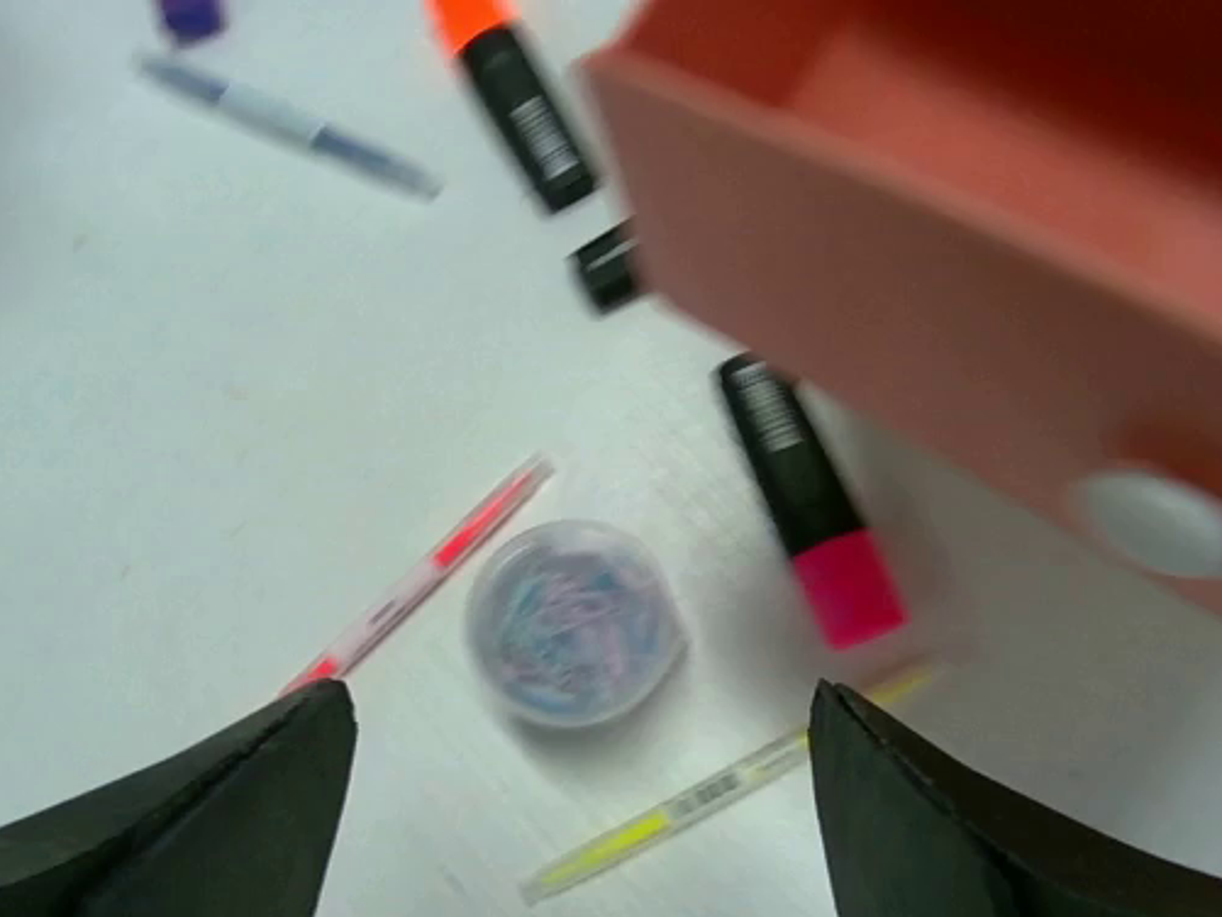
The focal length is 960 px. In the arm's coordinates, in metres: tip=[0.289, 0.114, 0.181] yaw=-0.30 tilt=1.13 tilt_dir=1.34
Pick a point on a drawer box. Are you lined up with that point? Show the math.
Drawer box: pixel (1201, 213)
Spot straight below the gripper: (674, 770)
Gap right in the image ≈ 0.109 m
Gap up in the image ≈ 0.089 m
Image right, in the arm's axes = (cos(yaw), sin(yaw)) = (cos(-0.30), sin(-0.30)) = (0.955, -0.296)
Image up, in the arm's axes = (-sin(yaw), cos(yaw)) = (0.296, 0.955)
Move = gap right · image right + gap up · image up = 0.109 · (0.955, -0.296) + 0.089 · (0.296, 0.955) = (0.130, 0.053) m
New position = tip + move = (0.289, 0.114) + (0.130, 0.053) = (0.419, 0.167) m
Length of the move = √(0.130² + 0.053²) = 0.140 m
Lined up (within 0.02 m)? 0.140 ≥ 0.02, so no
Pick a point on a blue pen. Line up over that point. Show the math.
Blue pen: pixel (259, 110)
Spot straight below the gripper: (674, 770)
Gap right in the image ≈ -0.168 m
Gap up in the image ≈ 0.264 m
Image right, in the arm's axes = (cos(yaw), sin(yaw)) = (cos(-0.30), sin(-0.30)) = (0.955, -0.296)
Image up, in the arm's axes = (-sin(yaw), cos(yaw)) = (0.296, 0.955)
Move = gap right · image right + gap up · image up = -0.168 · (0.955, -0.296) + 0.264 · (0.296, 0.955) = (-0.082, 0.302) m
New position = tip + move = (0.289, 0.114) + (-0.082, 0.302) = (0.207, 0.416) m
Length of the move = √((-0.082)² + 0.302²) = 0.313 m
Lined up before the move (within 0.02 m)? 0.313 ≥ 0.02, so no
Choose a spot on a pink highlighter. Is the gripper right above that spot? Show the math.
Pink highlighter: pixel (828, 542)
Spot straight below the gripper: (674, 770)
Gap right in the image ≈ 0.051 m
Gap up in the image ≈ 0.070 m
Image right, in the arm's axes = (cos(yaw), sin(yaw)) = (cos(-0.30), sin(-0.30)) = (0.955, -0.296)
Image up, in the arm's axes = (-sin(yaw), cos(yaw)) = (0.296, 0.955)
Move = gap right · image right + gap up · image up = 0.051 · (0.955, -0.296) + 0.070 · (0.296, 0.955) = (0.069, 0.052) m
New position = tip + move = (0.289, 0.114) + (0.069, 0.052) = (0.358, 0.166) m
Length of the move = √(0.069² + 0.052²) = 0.086 m
Lined up (within 0.02 m)? 0.086 ≥ 0.02, so no
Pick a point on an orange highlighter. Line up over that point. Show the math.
Orange highlighter: pixel (562, 176)
Spot straight below the gripper: (674, 770)
Gap right in the image ≈ -0.038 m
Gap up in the image ≈ 0.212 m
Image right, in the arm's axes = (cos(yaw), sin(yaw)) = (cos(-0.30), sin(-0.30)) = (0.955, -0.296)
Image up, in the arm's axes = (-sin(yaw), cos(yaw)) = (0.296, 0.955)
Move = gap right · image right + gap up · image up = -0.038 · (0.955, -0.296) + 0.212 · (0.296, 0.955) = (0.026, 0.214) m
New position = tip + move = (0.289, 0.114) + (0.026, 0.214) = (0.315, 0.328) m
Length of the move = √(0.026² + 0.214²) = 0.216 m
Lined up before the move (within 0.02 m)? 0.216 ≥ 0.02, so no
